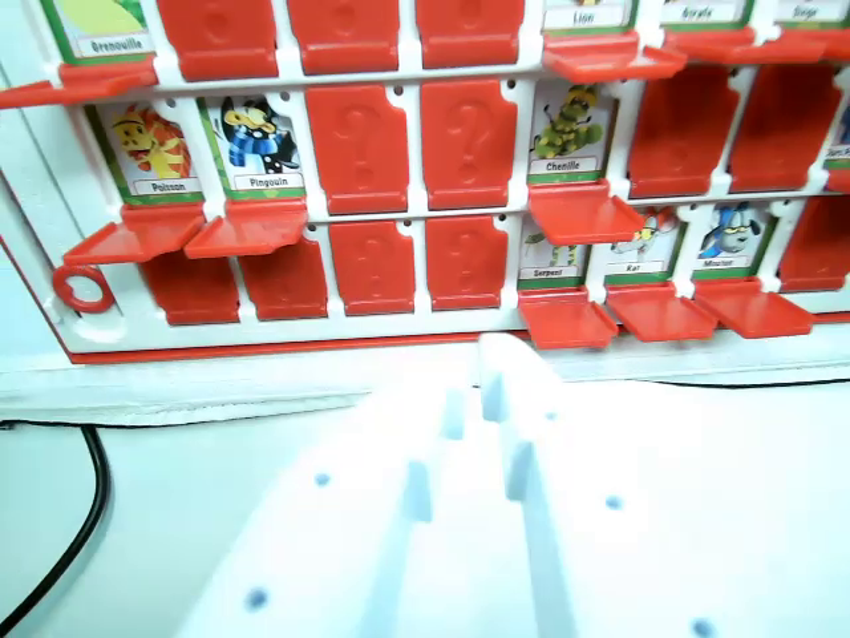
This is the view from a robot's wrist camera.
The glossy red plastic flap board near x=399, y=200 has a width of 0.03 meters.
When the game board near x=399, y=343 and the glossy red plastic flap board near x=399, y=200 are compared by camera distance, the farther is the game board.
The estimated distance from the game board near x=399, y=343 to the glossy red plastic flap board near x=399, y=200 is 0.06 meters.
